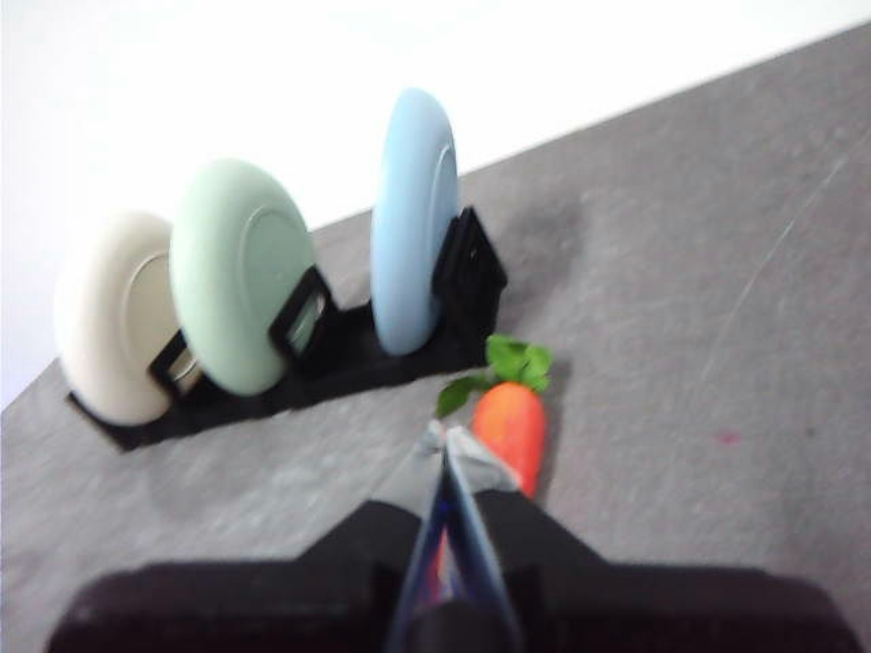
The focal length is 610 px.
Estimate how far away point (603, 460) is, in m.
0.342
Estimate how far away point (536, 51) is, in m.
0.711
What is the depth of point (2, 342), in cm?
103.8
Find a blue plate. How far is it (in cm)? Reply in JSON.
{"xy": [418, 193], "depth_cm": 38.1}
